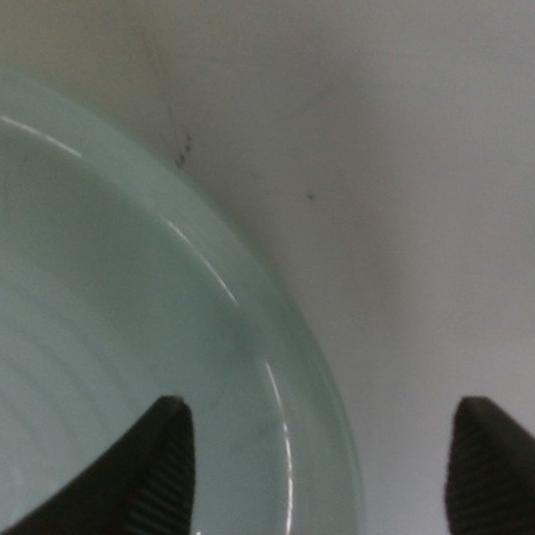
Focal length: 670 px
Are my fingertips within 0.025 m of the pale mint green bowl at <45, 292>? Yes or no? No.
